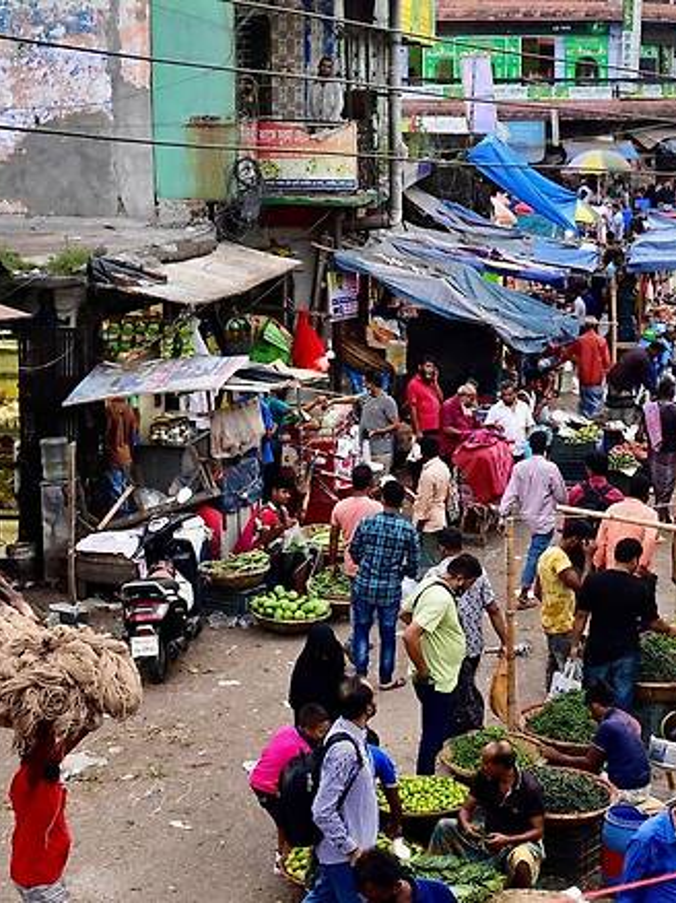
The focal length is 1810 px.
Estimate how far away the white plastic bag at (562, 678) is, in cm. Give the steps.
Edge pixels: (579, 658), (547, 700)
Real size ≈ 34.5 cm
Size in pixels = √((579 - 547)² + (700 - 658)²) = 53 px
Depth = focal length · real size / size in pixels = 1810 · 34.5 / 53 = 1178.2 cm
